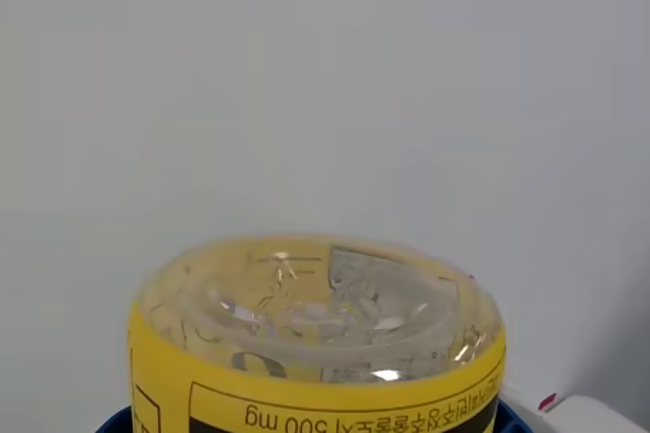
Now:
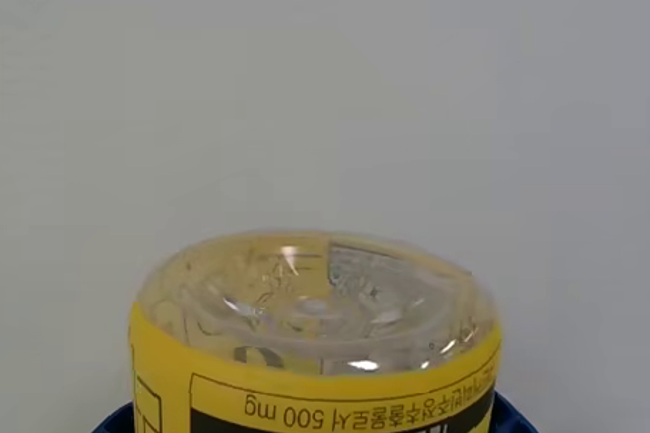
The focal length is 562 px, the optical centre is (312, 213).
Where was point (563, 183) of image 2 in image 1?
[443, 188]
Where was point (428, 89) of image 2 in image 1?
[352, 121]
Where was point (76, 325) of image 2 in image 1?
[104, 262]
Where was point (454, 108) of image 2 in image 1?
[369, 135]
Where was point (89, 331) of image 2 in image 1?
[112, 266]
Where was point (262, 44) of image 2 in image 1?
[243, 87]
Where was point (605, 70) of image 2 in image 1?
[483, 111]
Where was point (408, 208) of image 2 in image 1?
[329, 200]
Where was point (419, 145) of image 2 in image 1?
[342, 159]
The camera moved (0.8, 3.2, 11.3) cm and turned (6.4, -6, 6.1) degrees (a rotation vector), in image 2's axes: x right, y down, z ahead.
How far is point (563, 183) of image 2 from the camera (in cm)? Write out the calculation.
Same point in image 1: (443, 188)
Lens distortion: small
Without the rotation = (443, 188) rotated by (-6.4, 6, -6.1) degrees = (507, 234)
Shift in x = 507 - 563 = -56 px
Pixels from centre = 507 - 312 = 195 px
Depth = (focal length * move right - pixels from centre * move ahead) / shift = (562 * 0.8 - 195 * 11.3) / (-56) = (449.6 - 2203.5) / (-56) = -1753.9 / (-56) = 31.3 cm
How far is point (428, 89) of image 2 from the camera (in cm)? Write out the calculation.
Same point in image 1: (352, 121)
Lens distortion: small
Without the rotation = (352, 121) rotated by (-6.4, 6, -6.1) degrees = (404, 177)
Shift in y = 177 - 89 = 88 px
Pixels from centre = 177 - 213 = -36 px
Depth = (focal length * move down - pixels from centre * move ahead) / shift = (562 * 3.2 - (-36) * 11.3) / 88 = (1798.4 - (-406.8)) / 88 = 2205.2 / 88 = 25.1 cm
